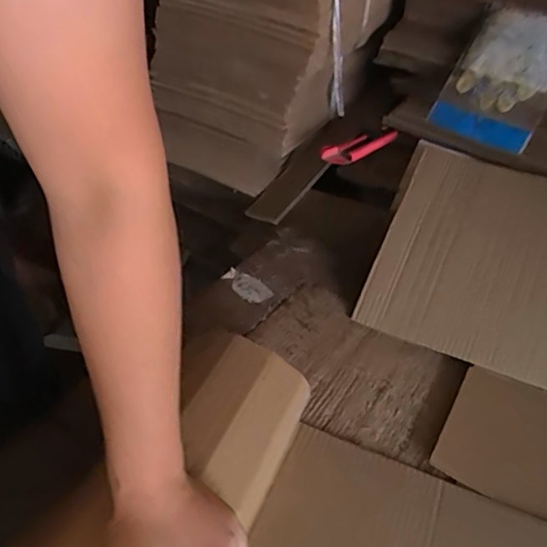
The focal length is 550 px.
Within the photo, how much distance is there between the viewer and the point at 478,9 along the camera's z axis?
0.705 metres

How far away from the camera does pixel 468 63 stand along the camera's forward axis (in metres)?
0.734

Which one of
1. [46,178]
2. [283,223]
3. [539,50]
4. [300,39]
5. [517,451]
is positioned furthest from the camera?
[283,223]

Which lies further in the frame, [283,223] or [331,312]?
[283,223]

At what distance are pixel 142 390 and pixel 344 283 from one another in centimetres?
43.4

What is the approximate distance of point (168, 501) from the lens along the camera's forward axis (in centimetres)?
34.4

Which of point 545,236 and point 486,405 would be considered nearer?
point 486,405

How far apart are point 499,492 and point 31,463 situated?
0.445 meters

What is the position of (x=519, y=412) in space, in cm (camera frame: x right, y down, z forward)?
(26.4, 14.9, 57.2)

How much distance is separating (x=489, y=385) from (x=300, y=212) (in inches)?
15.32

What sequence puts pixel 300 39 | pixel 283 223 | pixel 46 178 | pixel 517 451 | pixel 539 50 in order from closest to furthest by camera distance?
pixel 46 178 → pixel 517 451 → pixel 539 50 → pixel 300 39 → pixel 283 223

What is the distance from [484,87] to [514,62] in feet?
0.152

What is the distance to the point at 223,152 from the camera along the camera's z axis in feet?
3.040

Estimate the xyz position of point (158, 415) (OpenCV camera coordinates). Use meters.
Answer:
(-0.070, 0.087, 0.334)

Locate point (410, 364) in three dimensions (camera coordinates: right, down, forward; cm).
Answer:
(16.1, 10.7, 63.3)

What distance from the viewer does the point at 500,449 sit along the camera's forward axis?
21.15 inches

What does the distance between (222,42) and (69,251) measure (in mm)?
622

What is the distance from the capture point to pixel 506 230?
706 mm

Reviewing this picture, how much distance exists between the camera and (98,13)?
225 millimetres

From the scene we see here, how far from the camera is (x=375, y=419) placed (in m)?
0.578

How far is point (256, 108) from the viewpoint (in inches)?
33.26

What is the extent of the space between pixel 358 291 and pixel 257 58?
14.57 inches

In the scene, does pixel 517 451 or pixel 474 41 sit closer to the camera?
pixel 517 451
